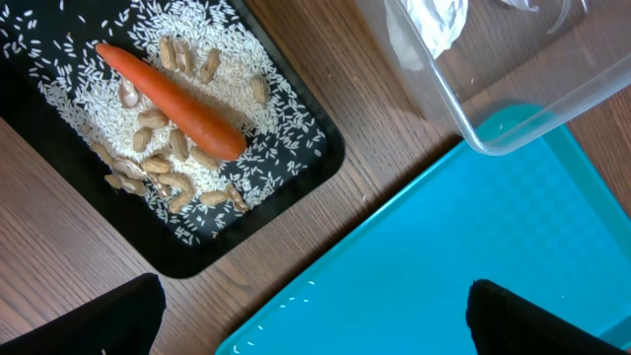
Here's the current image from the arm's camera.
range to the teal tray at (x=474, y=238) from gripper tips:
0.268m
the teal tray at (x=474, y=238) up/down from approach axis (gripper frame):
0.118m down
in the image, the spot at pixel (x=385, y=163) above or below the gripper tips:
above
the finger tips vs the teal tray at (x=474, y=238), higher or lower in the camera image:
lower
